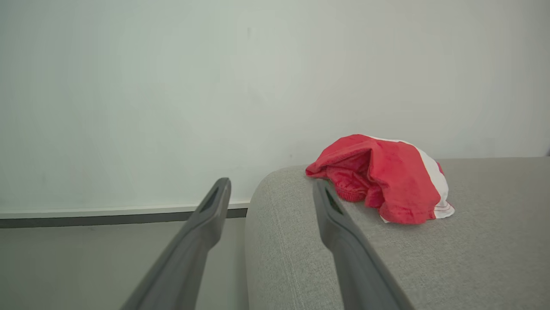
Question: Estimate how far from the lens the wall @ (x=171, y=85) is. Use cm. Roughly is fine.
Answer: Looks like 55cm.

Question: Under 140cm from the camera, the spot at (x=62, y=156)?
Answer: yep

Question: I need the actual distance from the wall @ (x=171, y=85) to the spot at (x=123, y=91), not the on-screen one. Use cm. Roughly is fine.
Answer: Estimated: 13cm.

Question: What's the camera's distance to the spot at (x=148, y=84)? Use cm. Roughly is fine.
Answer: It's about 54cm away.

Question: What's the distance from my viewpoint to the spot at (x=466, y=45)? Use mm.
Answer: Depth: 615mm.

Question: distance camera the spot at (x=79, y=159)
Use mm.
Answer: Looks like 596mm.

